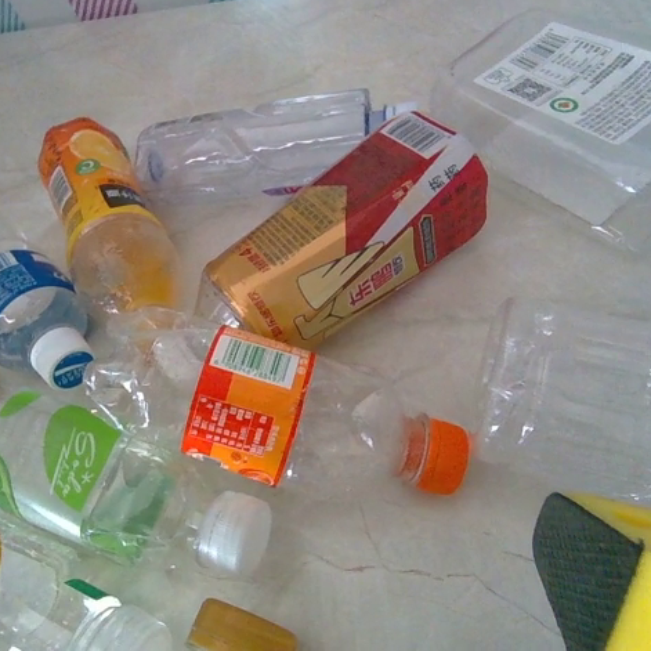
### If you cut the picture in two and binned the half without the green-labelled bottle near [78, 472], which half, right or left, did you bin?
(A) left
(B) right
(B) right

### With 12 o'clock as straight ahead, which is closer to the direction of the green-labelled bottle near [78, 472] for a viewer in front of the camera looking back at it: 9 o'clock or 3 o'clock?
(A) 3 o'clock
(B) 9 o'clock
(A) 3 o'clock

